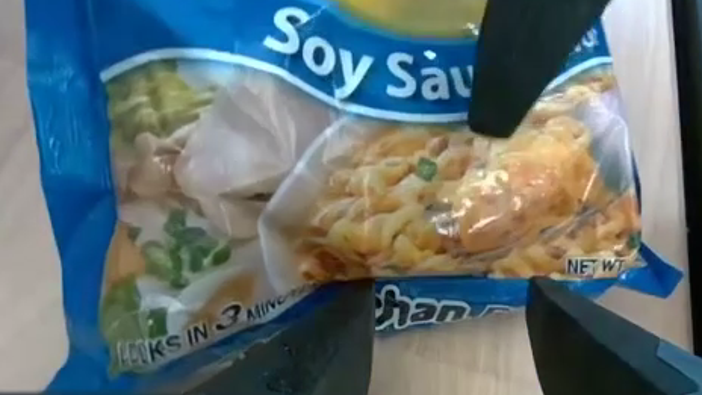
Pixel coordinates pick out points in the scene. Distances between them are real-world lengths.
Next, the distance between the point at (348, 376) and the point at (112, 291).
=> roughly 4.8 centimeters
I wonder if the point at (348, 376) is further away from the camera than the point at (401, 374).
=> no
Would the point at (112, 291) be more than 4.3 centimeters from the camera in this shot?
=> yes
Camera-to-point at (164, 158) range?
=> roughly 9.1 centimeters
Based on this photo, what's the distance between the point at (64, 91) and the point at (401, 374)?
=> roughly 9.6 centimeters
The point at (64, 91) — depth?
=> roughly 10.6 centimeters
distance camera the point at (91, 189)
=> roughly 10.2 centimeters
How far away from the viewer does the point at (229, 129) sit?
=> roughly 9.0 centimeters
